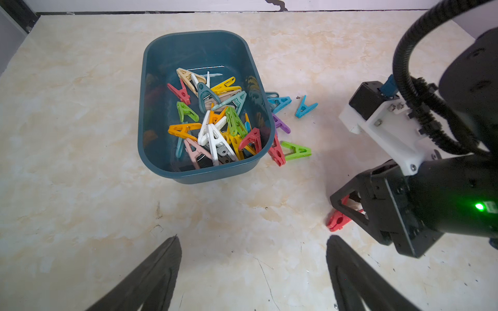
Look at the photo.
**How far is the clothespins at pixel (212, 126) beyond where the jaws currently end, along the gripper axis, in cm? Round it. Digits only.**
17

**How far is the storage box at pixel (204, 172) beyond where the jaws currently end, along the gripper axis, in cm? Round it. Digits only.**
9

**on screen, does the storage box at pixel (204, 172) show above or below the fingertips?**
above

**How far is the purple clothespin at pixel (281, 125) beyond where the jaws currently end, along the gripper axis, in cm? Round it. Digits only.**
22

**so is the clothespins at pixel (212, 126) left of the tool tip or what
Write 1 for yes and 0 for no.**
1

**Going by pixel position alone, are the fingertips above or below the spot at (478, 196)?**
below

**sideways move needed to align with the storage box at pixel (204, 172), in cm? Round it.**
left by 5

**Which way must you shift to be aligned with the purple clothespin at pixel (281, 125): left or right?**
right

